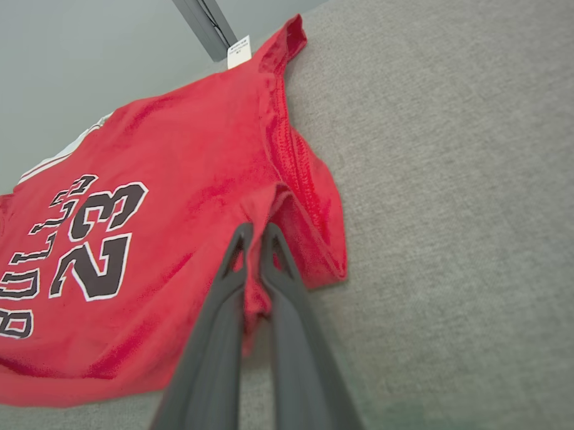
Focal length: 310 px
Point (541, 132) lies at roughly 13.5 centimeters from the camera.
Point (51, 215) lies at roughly 25.9 centimeters from the camera.
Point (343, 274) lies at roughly 13.3 centimeters from the camera.
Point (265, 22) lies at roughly 54.7 centimeters from the camera.
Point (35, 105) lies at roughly 60.0 centimeters from the camera.
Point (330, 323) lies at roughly 12.7 centimeters from the camera.
